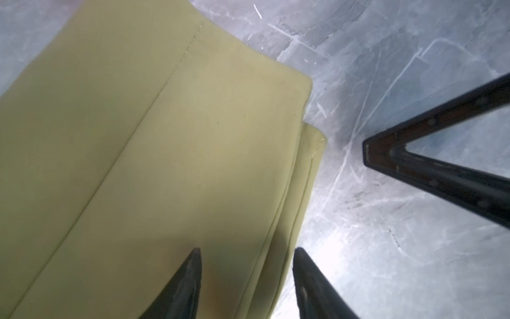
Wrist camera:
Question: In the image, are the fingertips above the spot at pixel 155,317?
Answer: yep

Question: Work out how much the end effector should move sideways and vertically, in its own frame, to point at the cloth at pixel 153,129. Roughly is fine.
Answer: left 0.06 meters, then up 0.05 meters

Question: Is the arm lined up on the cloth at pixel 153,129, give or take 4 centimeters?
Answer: nope

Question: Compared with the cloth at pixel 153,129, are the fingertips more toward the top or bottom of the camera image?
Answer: bottom

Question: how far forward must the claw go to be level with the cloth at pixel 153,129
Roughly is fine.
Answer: about 0.05 meters

